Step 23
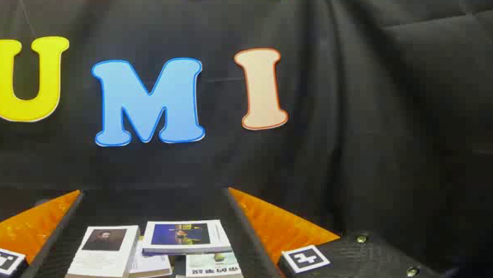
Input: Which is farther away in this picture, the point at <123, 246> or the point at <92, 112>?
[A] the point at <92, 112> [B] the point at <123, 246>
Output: [A]
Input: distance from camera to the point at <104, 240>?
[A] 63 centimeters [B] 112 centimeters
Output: [A]
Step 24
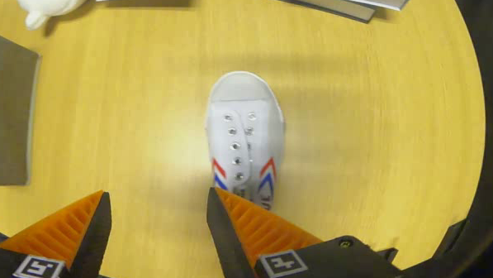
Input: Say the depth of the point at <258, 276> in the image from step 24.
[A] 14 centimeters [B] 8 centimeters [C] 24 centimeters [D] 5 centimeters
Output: [B]
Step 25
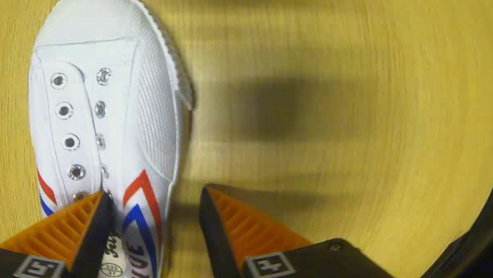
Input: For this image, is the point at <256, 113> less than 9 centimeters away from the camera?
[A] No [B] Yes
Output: [A]
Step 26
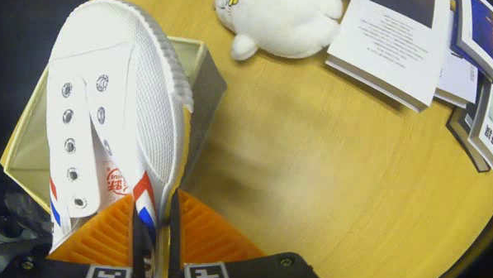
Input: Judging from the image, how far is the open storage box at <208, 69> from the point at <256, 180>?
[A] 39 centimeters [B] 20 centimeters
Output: [B]
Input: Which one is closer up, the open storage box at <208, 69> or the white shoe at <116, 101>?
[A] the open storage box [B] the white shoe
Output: [B]
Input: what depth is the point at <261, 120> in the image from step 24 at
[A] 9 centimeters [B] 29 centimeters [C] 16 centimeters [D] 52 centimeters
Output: [B]
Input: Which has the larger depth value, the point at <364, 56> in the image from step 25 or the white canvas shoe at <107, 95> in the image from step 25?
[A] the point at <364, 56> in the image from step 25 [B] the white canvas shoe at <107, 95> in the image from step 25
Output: [A]
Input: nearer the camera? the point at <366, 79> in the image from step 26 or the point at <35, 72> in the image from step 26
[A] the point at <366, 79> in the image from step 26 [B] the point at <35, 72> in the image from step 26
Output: [A]
